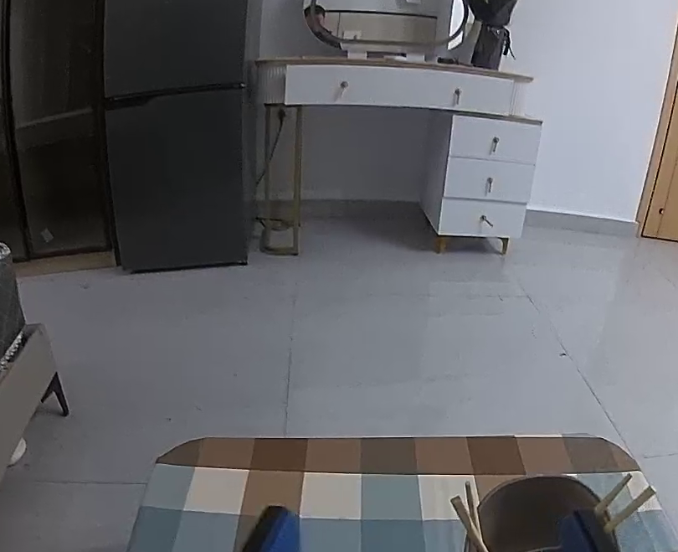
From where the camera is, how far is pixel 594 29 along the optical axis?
76.34 inches

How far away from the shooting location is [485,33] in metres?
1.860

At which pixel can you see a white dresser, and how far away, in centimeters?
[490, 143], 173.5 centimeters

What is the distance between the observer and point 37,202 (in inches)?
67.97

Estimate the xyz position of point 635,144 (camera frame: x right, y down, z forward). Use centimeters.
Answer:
(139.5, -72.0, 218.6)

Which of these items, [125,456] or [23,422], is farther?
[125,456]

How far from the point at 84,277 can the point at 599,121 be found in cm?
227.6

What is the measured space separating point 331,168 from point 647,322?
4.676 ft

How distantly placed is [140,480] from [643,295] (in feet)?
5.947

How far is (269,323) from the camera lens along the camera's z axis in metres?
1.478

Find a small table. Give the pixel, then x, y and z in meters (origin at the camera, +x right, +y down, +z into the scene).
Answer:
(229,492), at (-0.120, 0.218, 0.498)

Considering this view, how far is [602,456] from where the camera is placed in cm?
53.3

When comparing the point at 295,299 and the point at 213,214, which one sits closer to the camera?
the point at 295,299

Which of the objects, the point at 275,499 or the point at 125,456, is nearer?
the point at 275,499

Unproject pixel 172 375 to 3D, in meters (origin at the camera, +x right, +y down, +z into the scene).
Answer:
(-0.428, 0.234, 1.254)

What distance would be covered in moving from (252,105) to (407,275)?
2.654ft

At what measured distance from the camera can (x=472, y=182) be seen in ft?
5.899

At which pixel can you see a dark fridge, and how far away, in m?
[177, 72], 1.499 m

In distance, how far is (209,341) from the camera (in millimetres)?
1392

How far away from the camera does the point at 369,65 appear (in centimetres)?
158.0
